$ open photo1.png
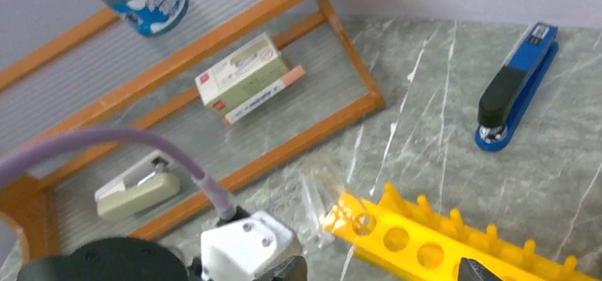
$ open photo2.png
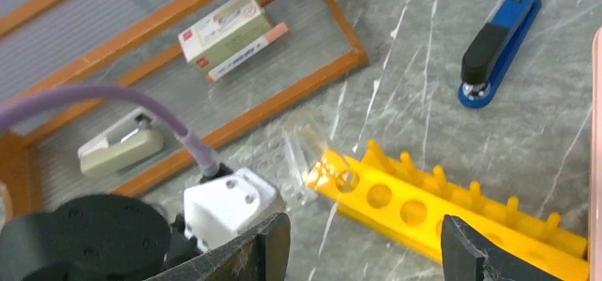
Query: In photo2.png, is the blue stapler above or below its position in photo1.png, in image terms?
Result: above
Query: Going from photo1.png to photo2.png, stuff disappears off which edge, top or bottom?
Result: top
